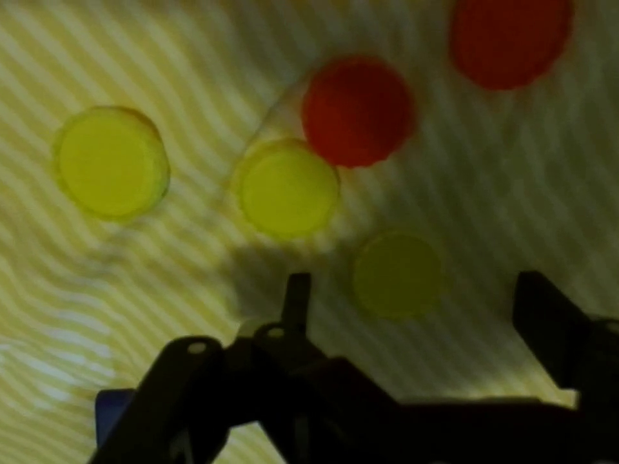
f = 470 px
1. How far off is the spot at pixel [563, 140] from the yellow chip at [399, 273]?
About 64 millimeters.
2. Roughly how far is the spot at pixel [316, 241] from the spot at pixel [251, 355] in the actual scene?
About 48 millimeters.
3. Depth ordering question: the spot at pixel [51, 370] in front of the yellow chip at [399, 273] relative to the camera?
No.
4. How far off is the spot at pixel [51, 370] from the spot at pixel [472, 183]?
About 167 millimeters.
5. What's the 3D distance the spot at pixel [340, 410] to the spot at pixel [208, 227]?
About 84 millimeters.
6. What's the depth to the spot at pixel [251, 355]?
About 119 millimeters.
7. The spot at pixel [340, 410] closer than the spot at pixel [563, 140]?
Yes.
